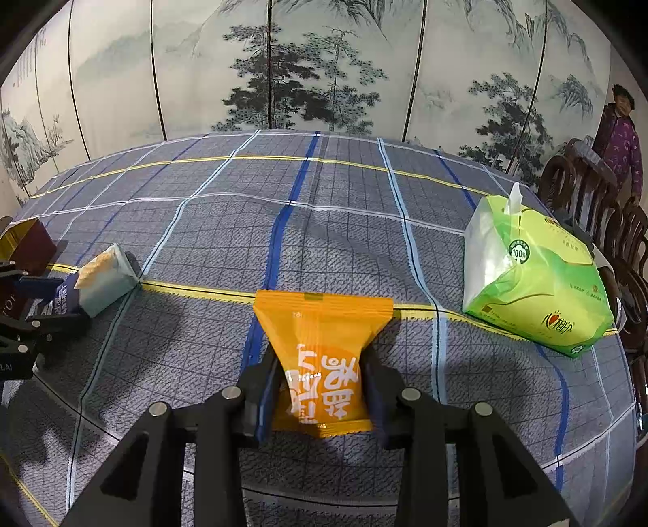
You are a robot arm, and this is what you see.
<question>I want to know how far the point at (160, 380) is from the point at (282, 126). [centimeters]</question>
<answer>roughly 87.1 cm</answer>
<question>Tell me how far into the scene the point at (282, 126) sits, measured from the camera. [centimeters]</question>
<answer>roughly 74.5 cm</answer>
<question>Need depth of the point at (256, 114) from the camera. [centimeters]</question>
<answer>roughly 70.8 cm</answer>
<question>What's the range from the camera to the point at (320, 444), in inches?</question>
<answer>roughly 3.8 in</answer>
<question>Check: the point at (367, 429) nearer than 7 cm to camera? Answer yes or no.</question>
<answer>no</answer>
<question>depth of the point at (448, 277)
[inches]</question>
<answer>roughly 6.6 in</answer>
